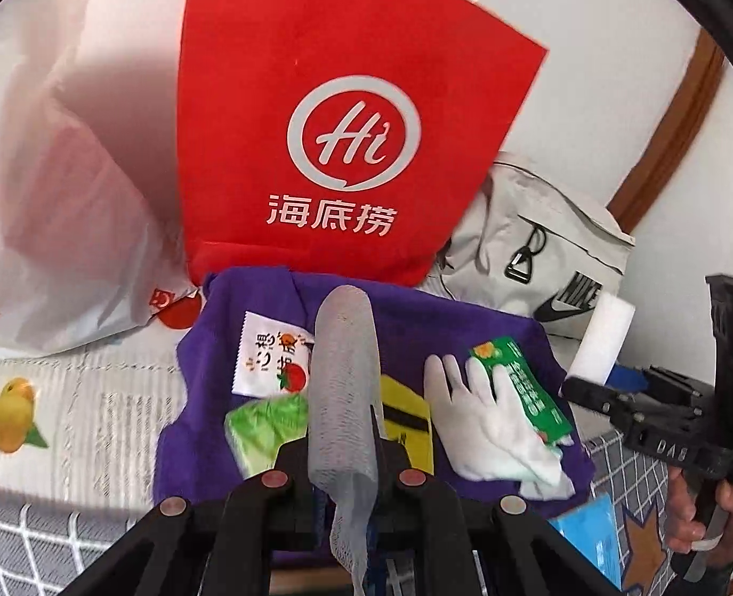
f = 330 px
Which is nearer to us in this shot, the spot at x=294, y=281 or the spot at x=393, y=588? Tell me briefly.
That would be the spot at x=393, y=588.
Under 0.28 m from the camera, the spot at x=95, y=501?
Yes
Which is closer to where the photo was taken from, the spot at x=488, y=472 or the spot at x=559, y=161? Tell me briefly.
Should be the spot at x=488, y=472.
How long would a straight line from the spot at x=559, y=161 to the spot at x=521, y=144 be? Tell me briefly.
Best guess: 0.096 m.
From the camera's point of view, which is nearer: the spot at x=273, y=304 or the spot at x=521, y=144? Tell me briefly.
That's the spot at x=273, y=304.
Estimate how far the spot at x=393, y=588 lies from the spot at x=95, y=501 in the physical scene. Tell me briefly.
approx 0.212 m
